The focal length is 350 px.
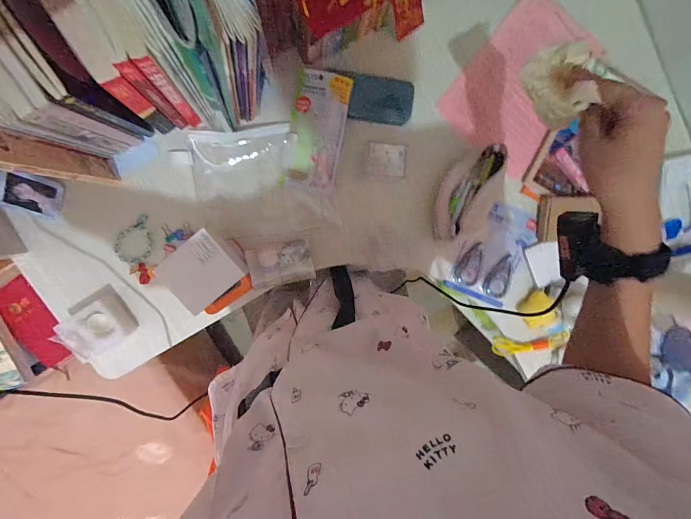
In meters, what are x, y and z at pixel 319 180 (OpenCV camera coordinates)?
(-0.046, -0.140, 0.619)

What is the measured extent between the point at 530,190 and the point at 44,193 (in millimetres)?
857

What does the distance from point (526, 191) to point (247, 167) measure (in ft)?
1.702

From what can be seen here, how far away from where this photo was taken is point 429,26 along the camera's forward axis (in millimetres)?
585

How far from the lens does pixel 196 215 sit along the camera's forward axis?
2.040ft

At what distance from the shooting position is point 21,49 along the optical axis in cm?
37.7

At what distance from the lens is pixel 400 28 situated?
1.245ft

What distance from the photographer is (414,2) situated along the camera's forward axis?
0.366 meters

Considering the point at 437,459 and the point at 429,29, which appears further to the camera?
the point at 429,29

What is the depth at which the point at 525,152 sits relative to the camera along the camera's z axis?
2.104ft

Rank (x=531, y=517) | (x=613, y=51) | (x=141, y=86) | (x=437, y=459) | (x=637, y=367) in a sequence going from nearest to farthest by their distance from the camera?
1. (x=531, y=517)
2. (x=437, y=459)
3. (x=637, y=367)
4. (x=141, y=86)
5. (x=613, y=51)

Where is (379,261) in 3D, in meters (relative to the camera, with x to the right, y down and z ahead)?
(0.065, 0.004, 0.670)

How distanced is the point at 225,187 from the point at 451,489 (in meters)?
0.579

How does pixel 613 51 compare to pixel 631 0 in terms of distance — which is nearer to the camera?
pixel 631 0

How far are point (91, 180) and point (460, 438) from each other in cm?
65.7

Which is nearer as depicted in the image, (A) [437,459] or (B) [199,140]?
(A) [437,459]

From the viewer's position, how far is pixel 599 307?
1.087 ft

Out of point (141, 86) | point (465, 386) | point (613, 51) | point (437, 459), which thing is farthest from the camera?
point (613, 51)

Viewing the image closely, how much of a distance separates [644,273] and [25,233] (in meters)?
0.870

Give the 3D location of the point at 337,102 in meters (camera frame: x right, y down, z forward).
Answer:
(-0.014, -0.261, 0.579)

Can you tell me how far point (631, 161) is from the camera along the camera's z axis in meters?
0.297

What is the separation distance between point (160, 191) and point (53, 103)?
21.1 cm

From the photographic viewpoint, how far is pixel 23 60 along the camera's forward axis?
379mm
